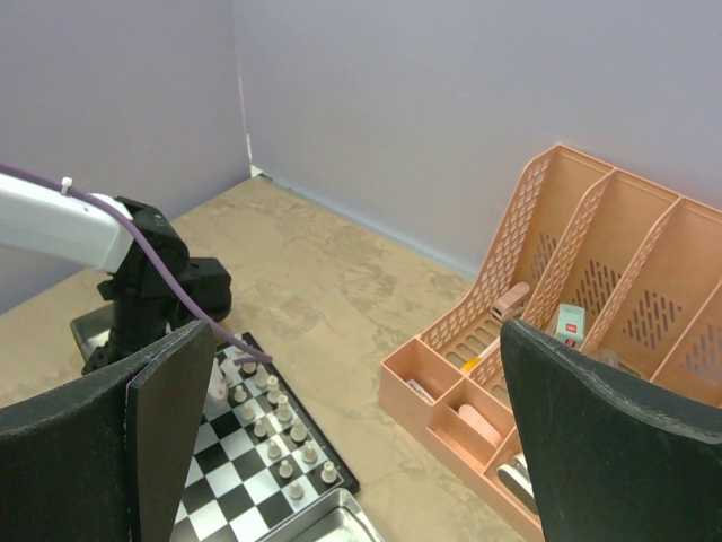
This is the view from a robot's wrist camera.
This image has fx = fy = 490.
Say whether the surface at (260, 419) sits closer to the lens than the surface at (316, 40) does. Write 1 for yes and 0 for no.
1
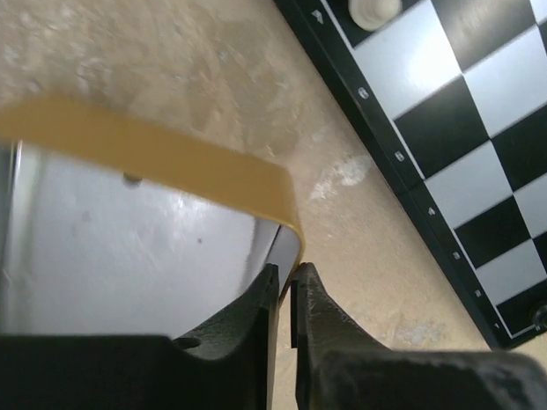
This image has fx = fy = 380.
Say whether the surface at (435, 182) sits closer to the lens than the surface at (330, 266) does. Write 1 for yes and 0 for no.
1
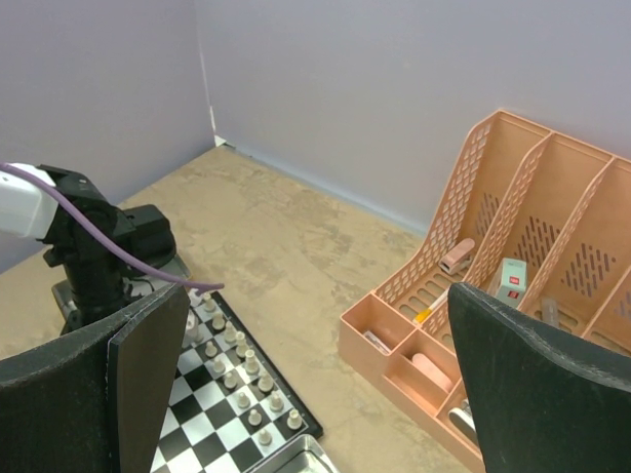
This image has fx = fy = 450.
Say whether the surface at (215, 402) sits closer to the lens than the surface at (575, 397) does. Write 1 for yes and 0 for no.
0
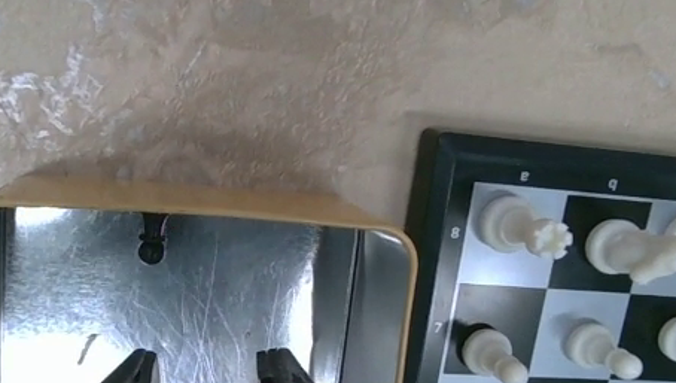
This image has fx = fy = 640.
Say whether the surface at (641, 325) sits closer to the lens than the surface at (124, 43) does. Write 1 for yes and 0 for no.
0
